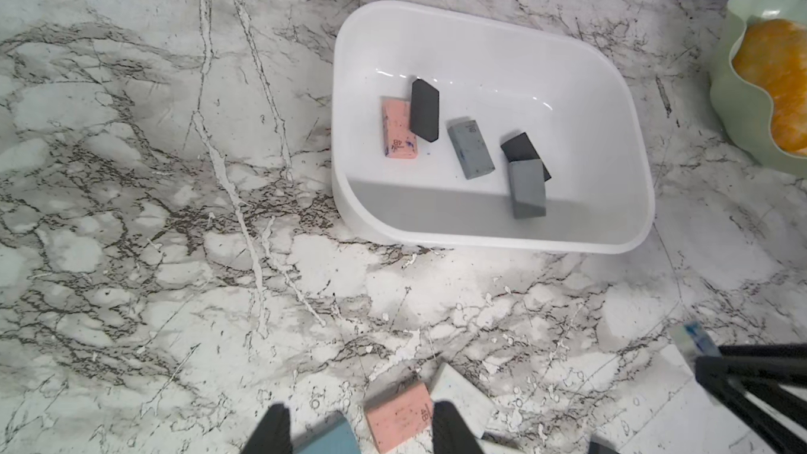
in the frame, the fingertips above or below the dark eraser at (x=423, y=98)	below
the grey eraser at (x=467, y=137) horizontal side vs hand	right
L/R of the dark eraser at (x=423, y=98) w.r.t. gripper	right
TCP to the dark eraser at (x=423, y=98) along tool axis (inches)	10.0
